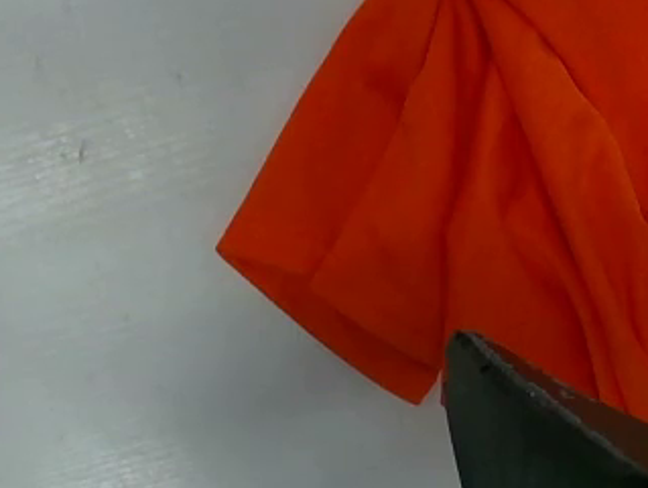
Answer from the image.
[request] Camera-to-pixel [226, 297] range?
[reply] 0.327 m
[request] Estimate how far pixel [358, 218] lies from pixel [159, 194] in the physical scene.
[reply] 0.082 m
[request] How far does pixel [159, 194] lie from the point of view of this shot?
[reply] 0.323 m
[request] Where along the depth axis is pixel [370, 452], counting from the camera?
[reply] 0.338 m
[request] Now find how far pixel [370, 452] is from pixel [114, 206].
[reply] 0.148 m
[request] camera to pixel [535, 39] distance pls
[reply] 0.310 m
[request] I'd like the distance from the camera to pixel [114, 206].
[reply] 0.320 m
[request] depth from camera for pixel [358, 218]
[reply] 0.319 m
